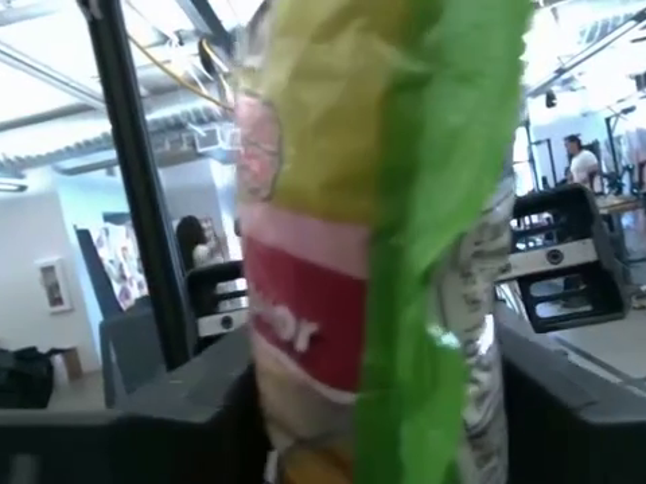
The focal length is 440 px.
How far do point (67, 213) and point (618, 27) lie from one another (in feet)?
18.11

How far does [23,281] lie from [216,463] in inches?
202.24

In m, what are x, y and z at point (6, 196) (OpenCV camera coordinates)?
(-3.093, -0.440, 4.248)

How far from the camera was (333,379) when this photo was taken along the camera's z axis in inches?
2.42

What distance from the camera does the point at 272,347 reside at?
6.5 centimetres

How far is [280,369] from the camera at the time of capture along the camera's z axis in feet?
0.21

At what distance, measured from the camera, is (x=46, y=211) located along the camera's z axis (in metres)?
4.30

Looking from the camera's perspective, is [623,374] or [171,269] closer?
[171,269]

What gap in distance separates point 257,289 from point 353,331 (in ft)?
0.05

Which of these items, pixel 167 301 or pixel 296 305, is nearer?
pixel 296 305

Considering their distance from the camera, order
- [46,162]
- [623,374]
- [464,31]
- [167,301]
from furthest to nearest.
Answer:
[46,162], [623,374], [167,301], [464,31]

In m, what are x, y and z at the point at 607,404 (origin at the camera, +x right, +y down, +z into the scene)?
(0.040, 0.023, 0.059)

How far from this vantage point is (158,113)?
14.428ft

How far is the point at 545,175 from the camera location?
4.34m

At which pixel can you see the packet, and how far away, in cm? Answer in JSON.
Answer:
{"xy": [370, 242], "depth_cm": 5.7}

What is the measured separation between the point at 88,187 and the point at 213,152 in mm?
1308

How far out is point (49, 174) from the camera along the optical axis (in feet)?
14.13

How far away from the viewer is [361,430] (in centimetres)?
6.2
